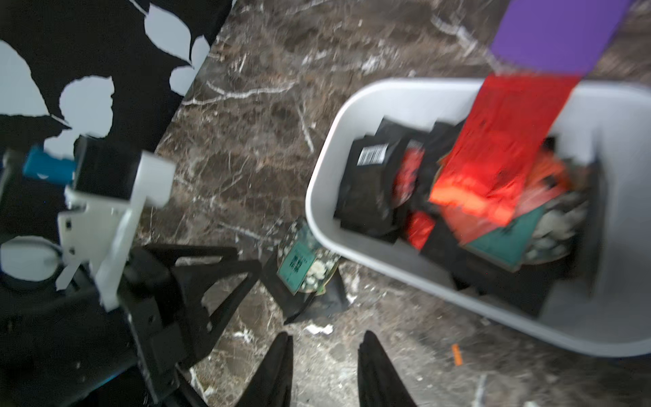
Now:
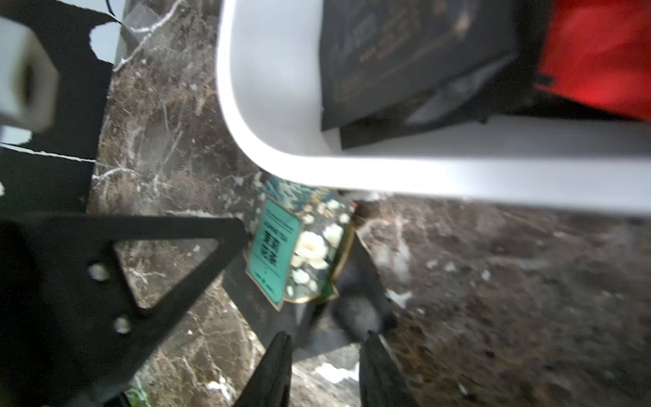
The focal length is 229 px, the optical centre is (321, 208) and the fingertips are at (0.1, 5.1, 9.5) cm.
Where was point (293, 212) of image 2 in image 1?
[312, 250]
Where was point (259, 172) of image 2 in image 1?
[295, 222]
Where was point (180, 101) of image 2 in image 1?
[243, 157]
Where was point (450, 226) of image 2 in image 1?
[376, 273]
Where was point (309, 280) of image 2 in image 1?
[313, 283]
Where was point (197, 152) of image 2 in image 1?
[252, 194]
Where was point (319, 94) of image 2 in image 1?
[335, 203]
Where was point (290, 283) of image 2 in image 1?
[304, 283]
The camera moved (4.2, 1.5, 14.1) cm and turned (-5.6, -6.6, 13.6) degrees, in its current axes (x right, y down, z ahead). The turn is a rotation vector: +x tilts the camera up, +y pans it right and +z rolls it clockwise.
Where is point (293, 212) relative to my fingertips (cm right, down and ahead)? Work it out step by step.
In image 1: (312, 250)
Lens distortion: small
With the camera's turn undone = (312, 250) rotated by (5.6, 6.6, -13.6) degrees = (346, 225)
Disparity in x = 346 - 293 = 53 px
Pixels from centre = 346 - 321 = 25 px
Depth = (focal length × move right - pixels from centre × move ahead) / disparity = (229 × 4.2 - 25 × 14.1) / 53 = (961.8 - 352.5) / 53 = 609.3 / 53 = 11.5 cm
Right of the camera = (x - centre x) × depth / focal length = (293 - 321) × 11.5 / 229 = -1.4 cm
Down from the camera = (y - centre y) × depth / focal length = (212 - 208) × 11.5 / 229 = 0.2 cm
From the fingertips = (right, down, depth) - fingertips = (-1.4, 0.2, 11.5) - (0.1, 5.1, 9.5) = (-1.5, -4.9, 2.0) cm
Is that point where the fingertips would close? no
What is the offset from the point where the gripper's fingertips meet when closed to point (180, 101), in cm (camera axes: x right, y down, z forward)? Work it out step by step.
In image 1: (243, 157)
Lens distortion: small
With the camera's turn undone = (243, 157) rotated by (5.6, 6.6, -13.6) degrees = (258, 152)
Disparity in x = 258 - 180 = 78 px
Pixels from centre = 258 - 321 = -63 px
Depth = (focal length × move right - pixels from centre × move ahead) / disparity = (229 × 4.2 - (-63) × 14.1) / 78 = (961.8 - (-888.3)) / 78 = 1850.1 / 78 = 23.7 cm
Right of the camera ≈ -14.7 cm
Down from the camera ≈ -10.4 cm
From the fingertips = (right, down, depth) - fingertips = (-14.7, -10.4, 23.7) - (0.1, 5.1, 9.5) = (-14.8, -15.5, 14.2) cm
Is that point where the fingertips would close? no
